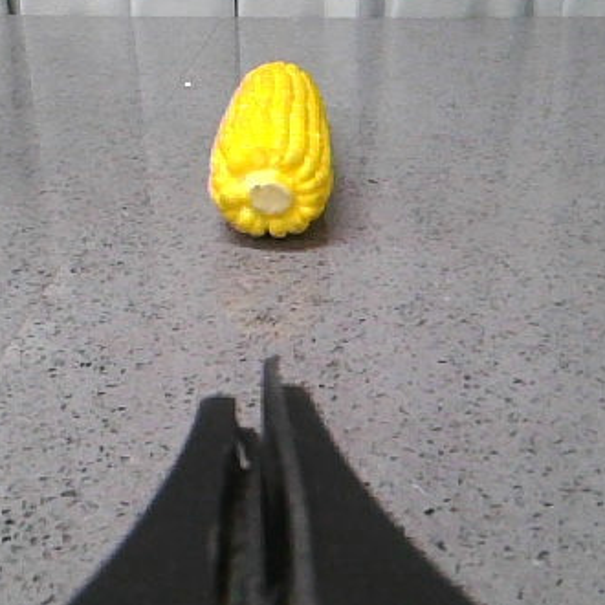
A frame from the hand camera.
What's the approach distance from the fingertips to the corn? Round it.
0.24 m

